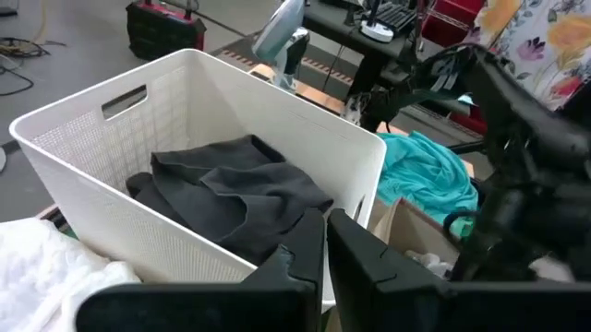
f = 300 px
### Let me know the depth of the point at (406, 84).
~61 centimeters

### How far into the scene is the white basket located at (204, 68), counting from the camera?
~51 centimeters

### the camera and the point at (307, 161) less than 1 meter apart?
yes

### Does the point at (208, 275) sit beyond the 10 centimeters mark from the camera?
yes

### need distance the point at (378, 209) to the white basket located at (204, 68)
~40 centimeters

